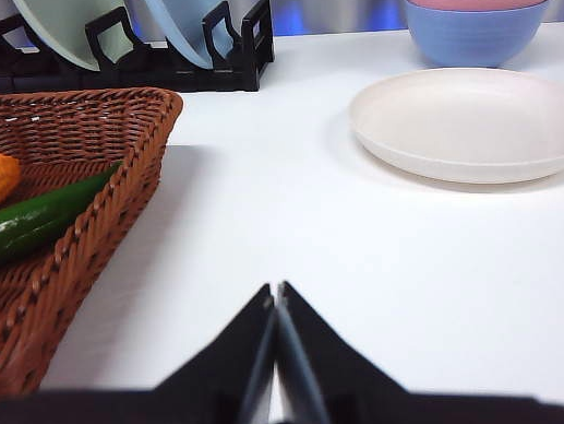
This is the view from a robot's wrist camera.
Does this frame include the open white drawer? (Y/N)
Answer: N
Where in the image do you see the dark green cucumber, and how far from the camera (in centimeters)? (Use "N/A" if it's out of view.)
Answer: [12, 228], 29.2 cm
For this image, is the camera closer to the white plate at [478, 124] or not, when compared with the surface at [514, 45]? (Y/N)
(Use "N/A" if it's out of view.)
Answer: Y
